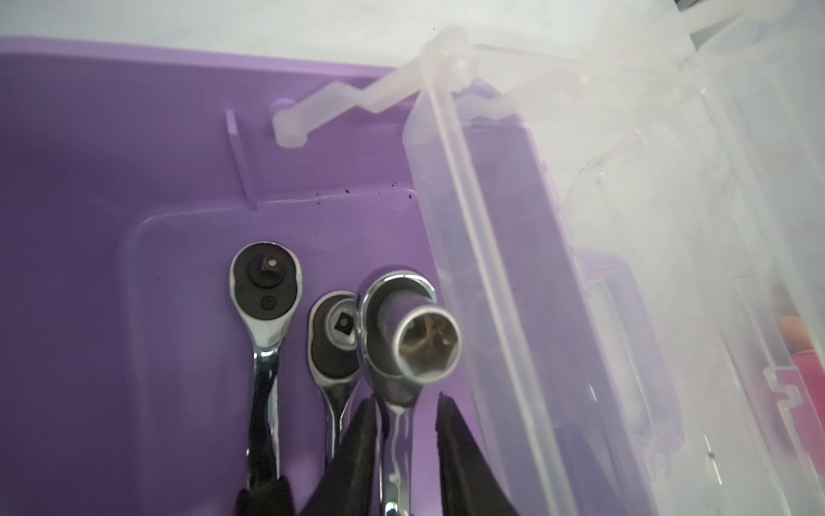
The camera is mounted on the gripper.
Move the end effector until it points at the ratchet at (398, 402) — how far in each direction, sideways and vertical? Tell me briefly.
Move 0.002 meters to the left and 0.008 meters up to align with the ratchet at (398, 402).
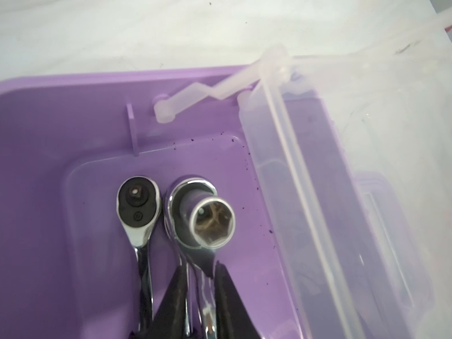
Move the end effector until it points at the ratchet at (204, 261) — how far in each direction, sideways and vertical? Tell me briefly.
Move 0.002 meters to the right and 0.006 meters up to align with the ratchet at (204, 261).
